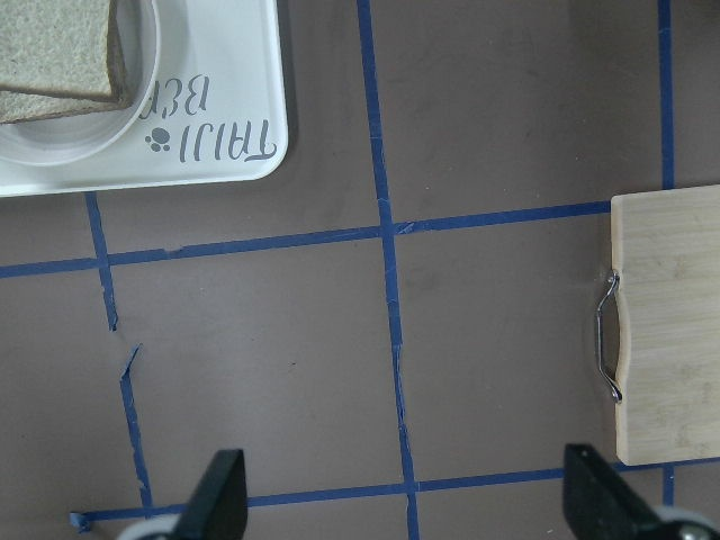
### Tell me the distance between the camera and pixel (343, 349). No need to be exact. Tell me briefly.
Pixel (343, 349) has a depth from the camera of 46 centimetres.

### i need the depth for pixel (416, 431)
No need to be exact. Tell me briefly.
Pixel (416, 431) is at a depth of 47 centimetres.

### I'd like the distance from the camera to pixel (298, 510). No need to be exact. Use a full sentence.
Seen from the camera, pixel (298, 510) lies at a depth of 49 centimetres.

### Estimate the distance that separates pixel (298, 510) and pixel (416, 431). No need to be exact. Use a full sentence.
The vector from pixel (298, 510) to pixel (416, 431) has a length of 13 centimetres.

### What's the z-distance of pixel (12, 254) from the camera? No need to be exact. Tell me briefly.
The depth of pixel (12, 254) is 45 centimetres.

### Tell me how far into the scene pixel (473, 351) sits, measured from the camera. No need to be exact. Tell me briefly.
The camera is separated from pixel (473, 351) by 46 centimetres.

